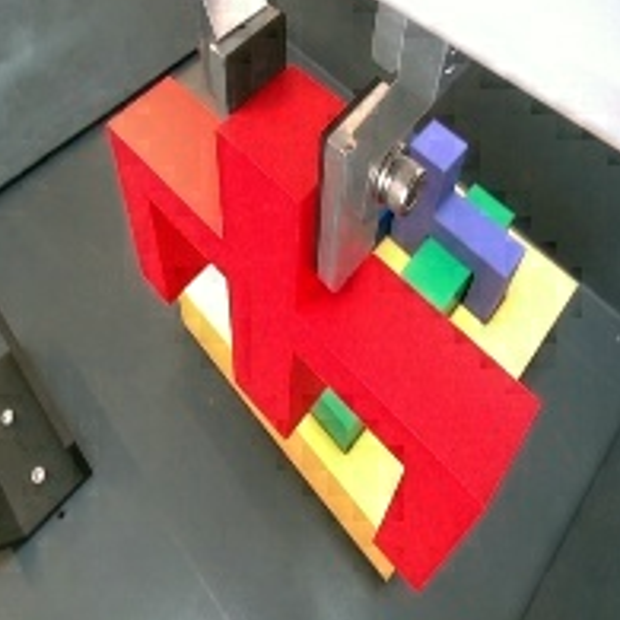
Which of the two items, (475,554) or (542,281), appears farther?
(542,281)

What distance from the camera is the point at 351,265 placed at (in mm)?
132

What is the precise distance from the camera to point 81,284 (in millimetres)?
449

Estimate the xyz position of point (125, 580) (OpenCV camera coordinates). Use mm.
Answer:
(-132, 146, 343)

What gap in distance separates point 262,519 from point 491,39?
1.117ft

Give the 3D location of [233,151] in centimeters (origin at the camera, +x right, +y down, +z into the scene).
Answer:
(-2.0, -3.1, 12.6)

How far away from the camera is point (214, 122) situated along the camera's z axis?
0.176 meters

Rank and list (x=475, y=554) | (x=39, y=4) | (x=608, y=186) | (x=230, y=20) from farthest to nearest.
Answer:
(x=39, y=4) → (x=608, y=186) → (x=475, y=554) → (x=230, y=20)

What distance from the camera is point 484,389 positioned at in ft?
0.444

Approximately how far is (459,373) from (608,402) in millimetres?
365

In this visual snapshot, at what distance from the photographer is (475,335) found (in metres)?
0.389

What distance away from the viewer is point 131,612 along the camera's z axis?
0.335 meters

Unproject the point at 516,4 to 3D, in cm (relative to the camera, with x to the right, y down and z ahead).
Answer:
(2.5, -2.8, 6.3)

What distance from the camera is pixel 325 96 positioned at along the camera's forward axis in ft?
0.448

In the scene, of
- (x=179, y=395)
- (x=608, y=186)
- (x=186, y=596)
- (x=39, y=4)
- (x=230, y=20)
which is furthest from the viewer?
(x=39, y=4)

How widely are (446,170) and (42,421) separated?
344mm

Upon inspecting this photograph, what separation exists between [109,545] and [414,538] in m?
0.279

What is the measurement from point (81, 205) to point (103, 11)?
0.180 meters

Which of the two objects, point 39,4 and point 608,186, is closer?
point 608,186

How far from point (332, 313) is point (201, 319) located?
0.261 m

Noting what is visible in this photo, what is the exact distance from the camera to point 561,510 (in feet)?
1.279

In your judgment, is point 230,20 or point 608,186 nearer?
point 230,20

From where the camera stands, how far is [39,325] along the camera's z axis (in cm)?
42.7
